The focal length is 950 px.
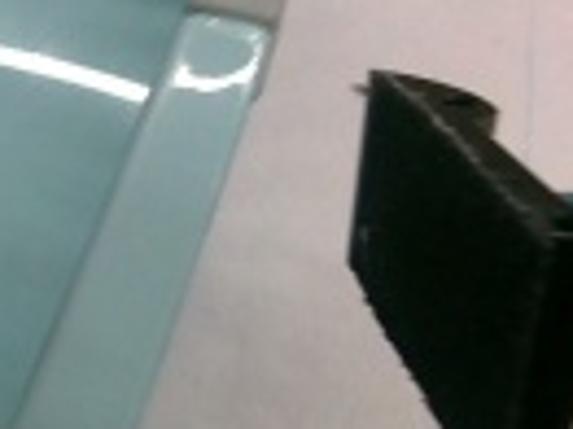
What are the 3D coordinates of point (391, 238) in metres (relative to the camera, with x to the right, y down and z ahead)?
(0.011, 0.003, 0.111)

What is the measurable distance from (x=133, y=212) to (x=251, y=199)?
10.2cm

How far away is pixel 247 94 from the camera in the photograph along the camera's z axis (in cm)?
10.6

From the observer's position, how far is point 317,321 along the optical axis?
18.3cm

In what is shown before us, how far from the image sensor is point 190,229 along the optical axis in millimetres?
95

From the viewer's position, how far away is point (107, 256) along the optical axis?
0.093 meters

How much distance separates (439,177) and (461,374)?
0.063 feet

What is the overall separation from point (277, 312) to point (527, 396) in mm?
98

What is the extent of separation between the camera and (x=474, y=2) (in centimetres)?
23.1

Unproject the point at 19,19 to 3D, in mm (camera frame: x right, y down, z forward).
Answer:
(-63, -46, 218)

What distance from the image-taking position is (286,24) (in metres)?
0.223

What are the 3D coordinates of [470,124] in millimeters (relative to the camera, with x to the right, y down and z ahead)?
(18, -9, 102)

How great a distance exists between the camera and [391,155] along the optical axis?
4.34 inches

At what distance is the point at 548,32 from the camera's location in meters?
0.227

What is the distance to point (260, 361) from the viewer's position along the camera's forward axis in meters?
0.177
